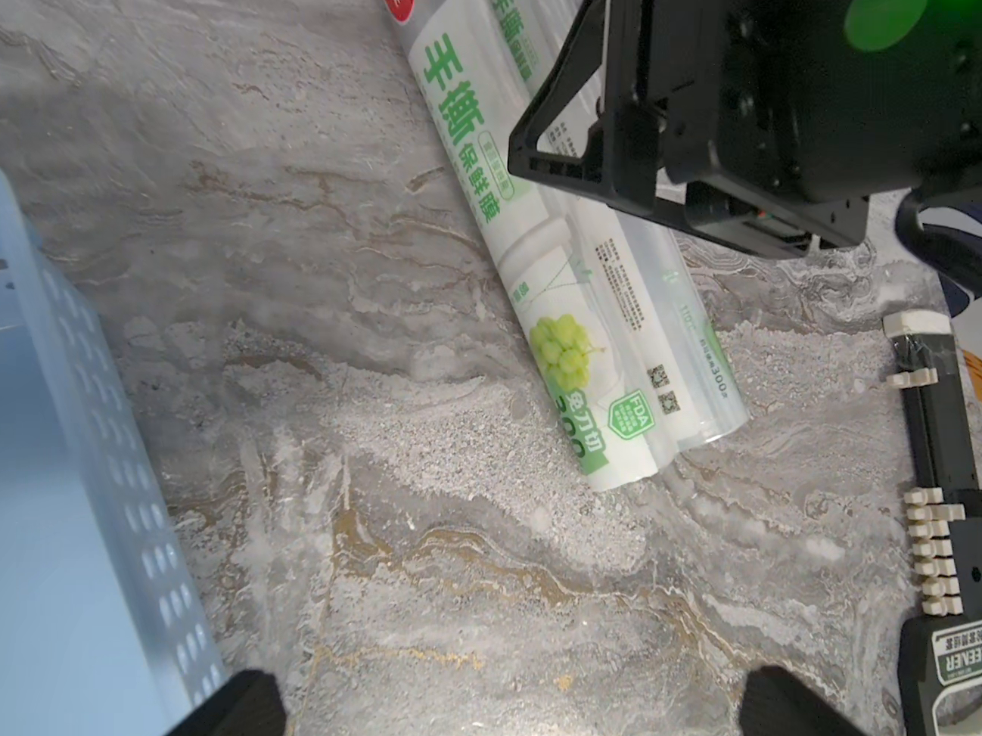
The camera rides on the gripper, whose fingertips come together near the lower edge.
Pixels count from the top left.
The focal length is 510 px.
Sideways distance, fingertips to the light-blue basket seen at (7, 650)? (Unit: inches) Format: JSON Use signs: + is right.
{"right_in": -7.0}

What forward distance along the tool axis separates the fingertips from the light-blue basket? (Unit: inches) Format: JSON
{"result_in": 2.4}

